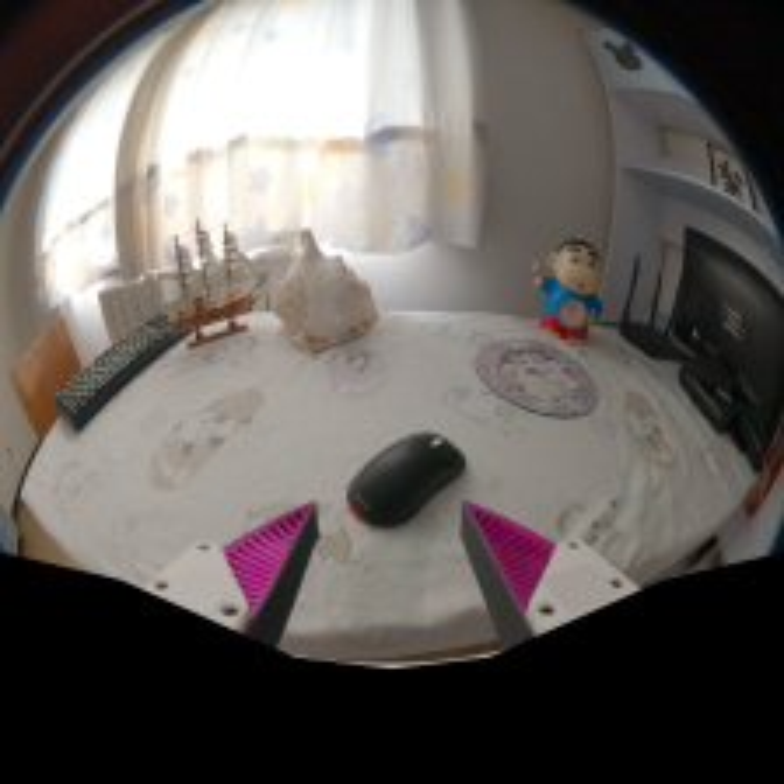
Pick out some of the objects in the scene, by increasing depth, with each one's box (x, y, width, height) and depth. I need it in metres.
black computer mouse: [346, 434, 120, 94], 0.263 m
purple round mat: [476, 340, 122, 76], 0.449 m
white conch shell: [273, 231, 105, 119], 0.471 m
wooden model ship: [168, 220, 102, 126], 0.499 m
cartoon boy figurine: [532, 238, 70, 102], 0.522 m

